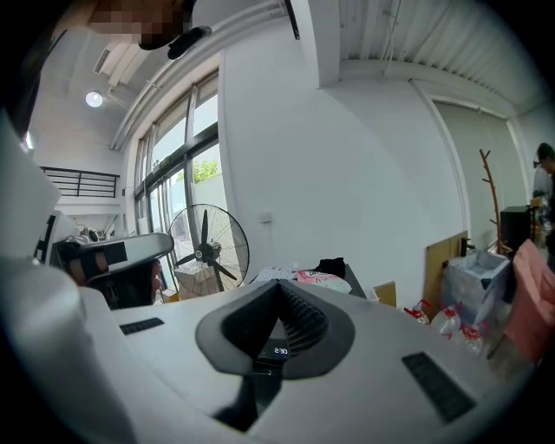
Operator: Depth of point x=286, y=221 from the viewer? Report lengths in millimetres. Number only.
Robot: 1369
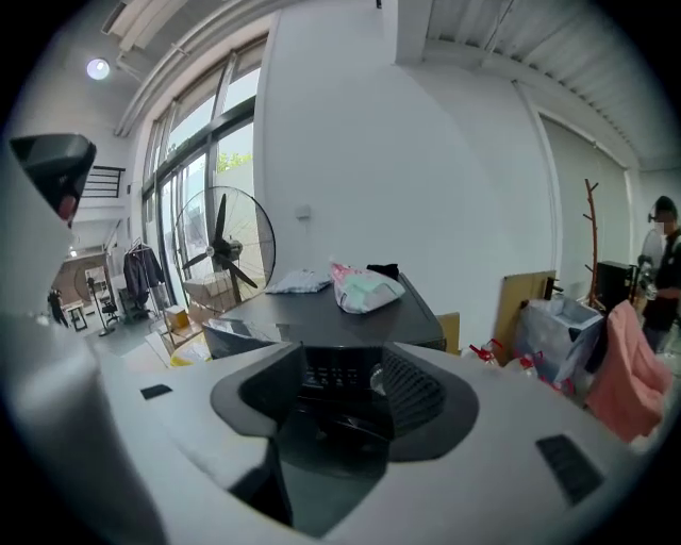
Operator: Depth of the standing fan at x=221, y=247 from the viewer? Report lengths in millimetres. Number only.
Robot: 1032
